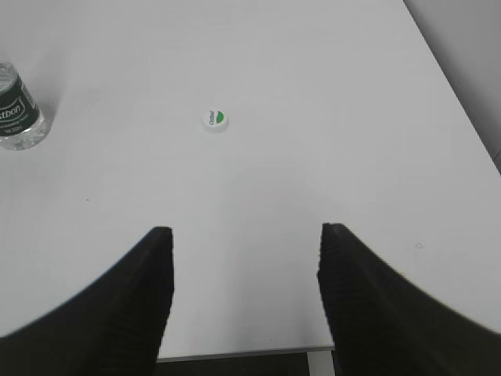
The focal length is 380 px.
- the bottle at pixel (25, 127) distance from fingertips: 404 mm.
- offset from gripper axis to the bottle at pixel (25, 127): 241 mm left / 57 mm down.
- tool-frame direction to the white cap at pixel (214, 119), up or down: Down.
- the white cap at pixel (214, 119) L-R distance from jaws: 34 mm left.
